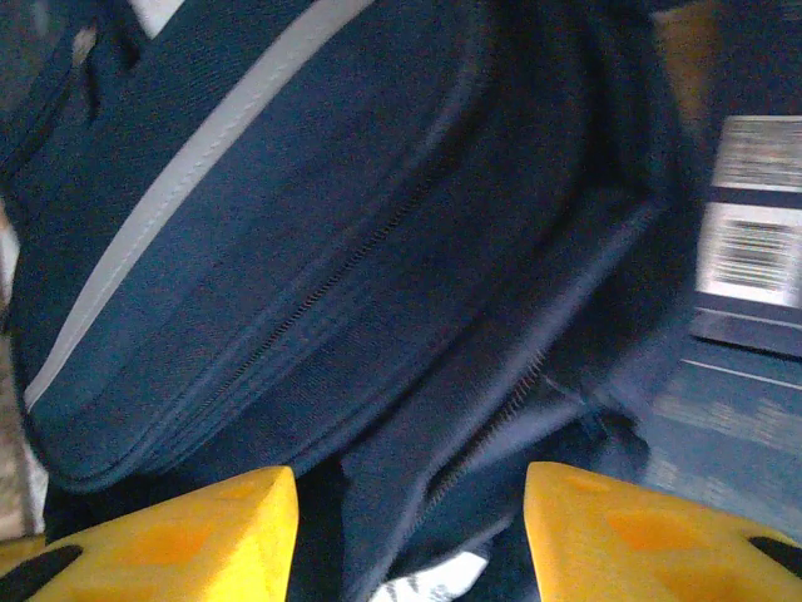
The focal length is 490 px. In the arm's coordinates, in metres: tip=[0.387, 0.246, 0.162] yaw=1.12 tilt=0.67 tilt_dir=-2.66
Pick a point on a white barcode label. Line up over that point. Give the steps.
White barcode label: pixel (757, 232)
Going straight down, the gripper lands at: (580, 364)
Error right in the image ≈ 0.062 m
Error up in the image ≈ 0.053 m
Image right, in the arm's axes = (cos(yaw), sin(yaw)) = (cos(1.12), sin(1.12)) = (0.436, 0.900)
Image up, in the arm's axes = (-sin(yaw), cos(yaw)) = (-0.900, 0.436)
Move = error right × image right + error up × image up = 0.062 × (0.436, 0.900) + 0.053 × (-0.900, 0.436) = (-0.021, 0.079) m
Target = tip + move = (0.387, 0.246) + (-0.021, 0.079) = (0.366, 0.325) m
Length of the move = √((-0.021)² + 0.079²) = 0.082 m
Lined up to begin with (within 0.02 m)? 0.082 ≥ 0.02, so no
